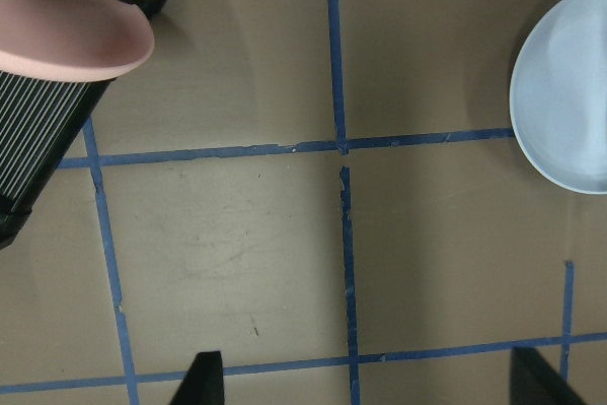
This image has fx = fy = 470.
My fingers need to get to the plate seen at (570,83). Left or right, up or down, forward or back, by how much each (cm)? Roughly is fine.
=> 23cm to the right, 13cm up and 32cm forward
